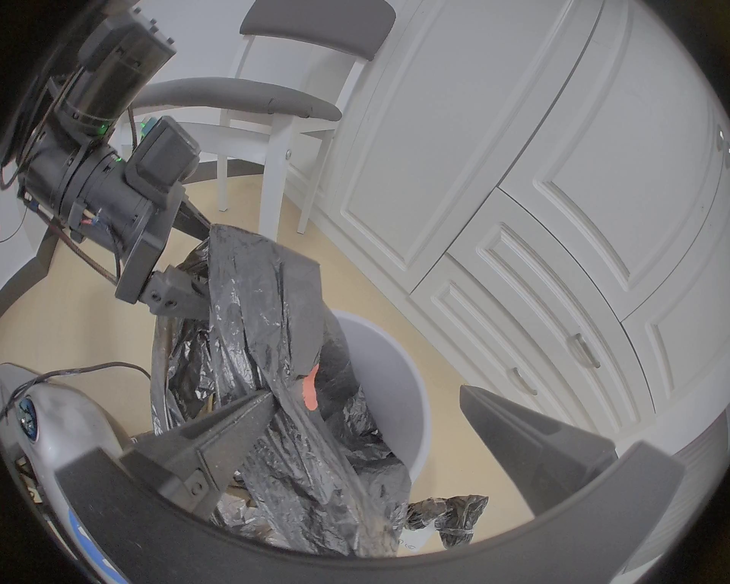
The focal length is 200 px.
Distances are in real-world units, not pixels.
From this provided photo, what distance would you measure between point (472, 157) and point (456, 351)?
0.50 meters

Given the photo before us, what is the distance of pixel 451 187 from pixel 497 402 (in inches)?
17.48

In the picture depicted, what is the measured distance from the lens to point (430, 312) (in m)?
0.55

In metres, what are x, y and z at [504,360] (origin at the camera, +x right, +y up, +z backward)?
(0.365, -0.177, -0.436)

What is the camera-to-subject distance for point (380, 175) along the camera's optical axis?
19.14 inches

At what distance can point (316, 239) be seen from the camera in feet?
2.34

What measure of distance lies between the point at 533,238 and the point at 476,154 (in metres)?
0.20

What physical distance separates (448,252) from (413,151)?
0.26 metres

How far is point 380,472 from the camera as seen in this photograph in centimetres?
13.6

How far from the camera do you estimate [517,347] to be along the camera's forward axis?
404mm

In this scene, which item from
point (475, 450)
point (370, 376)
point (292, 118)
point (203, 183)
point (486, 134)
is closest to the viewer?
point (292, 118)

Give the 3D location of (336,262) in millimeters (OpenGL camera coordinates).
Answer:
(-98, 106, -675)

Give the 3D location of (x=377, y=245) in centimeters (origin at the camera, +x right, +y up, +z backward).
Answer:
(3.7, 14.4, -58.6)

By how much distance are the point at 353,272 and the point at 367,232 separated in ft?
0.49

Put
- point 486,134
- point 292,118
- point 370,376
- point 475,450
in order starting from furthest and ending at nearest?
point 475,450 → point 486,134 → point 370,376 → point 292,118

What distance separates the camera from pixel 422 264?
51.0cm

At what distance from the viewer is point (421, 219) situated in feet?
1.52

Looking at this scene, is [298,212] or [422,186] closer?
[422,186]

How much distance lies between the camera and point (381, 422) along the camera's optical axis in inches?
9.64

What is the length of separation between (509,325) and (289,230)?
753 mm

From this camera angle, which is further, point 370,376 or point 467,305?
point 467,305

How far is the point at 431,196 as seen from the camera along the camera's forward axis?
42.3 centimetres

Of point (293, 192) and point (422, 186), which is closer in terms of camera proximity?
point (422, 186)
